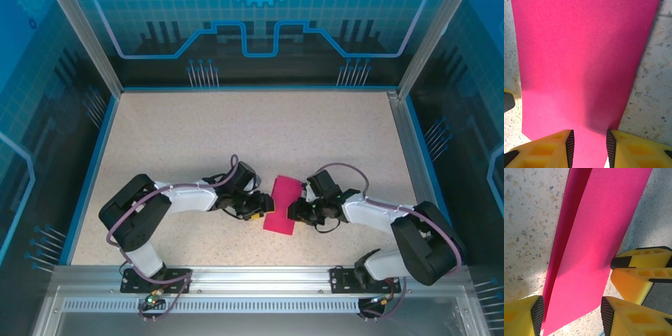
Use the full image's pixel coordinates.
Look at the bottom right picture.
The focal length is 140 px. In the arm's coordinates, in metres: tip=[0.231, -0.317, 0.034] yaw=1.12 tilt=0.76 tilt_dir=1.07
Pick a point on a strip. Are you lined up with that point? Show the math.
Strip: pixel (571, 315)
Going straight down, the gripper lands at: (553, 285)
Offset right in the image: about 0.020 m
Offset up in the image: about -0.056 m
Image right, in the arm's axes = (cos(yaw), sin(yaw)) = (cos(1.12), sin(1.12)) = (0.436, 0.900)
Image up, in the arm's axes = (-sin(yaw), cos(yaw)) = (-0.900, 0.436)
Move = offset right * image right + offset up * image up = 0.020 * (0.436, 0.900) + (-0.056) * (-0.900, 0.436) = (0.059, -0.006) m
Target = tip + move = (0.231, -0.317) + (0.059, -0.006) = (0.290, -0.323) m
Length of the move = sqrt(0.059^2 + (-0.006)^2) = 0.059 m
Lined up (within 0.02 m)? 0.059 >= 0.02, so no
